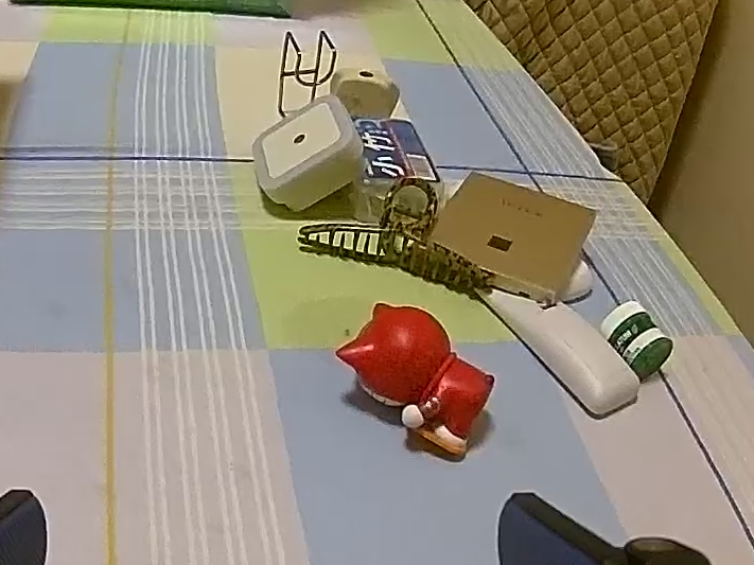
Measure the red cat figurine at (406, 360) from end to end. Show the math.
Physical size ≈ 6.5 cm
Endpoints: (365, 325), (476, 420)
Size in pixels = √((476 − 365)² + (420 − 325)²) = 146 px
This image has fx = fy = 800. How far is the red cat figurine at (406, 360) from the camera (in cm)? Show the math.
Depth = focal length × physical size / size in pixels = 800 × 6.5 / 146 = 35.6 cm
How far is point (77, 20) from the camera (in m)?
0.648
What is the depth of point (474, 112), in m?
0.616
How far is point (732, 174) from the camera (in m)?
0.994
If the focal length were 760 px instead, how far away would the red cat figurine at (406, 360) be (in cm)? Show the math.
Depth = focal length × physical size / size in pixels = 760 × 6.5 / 146 = 33.8 cm
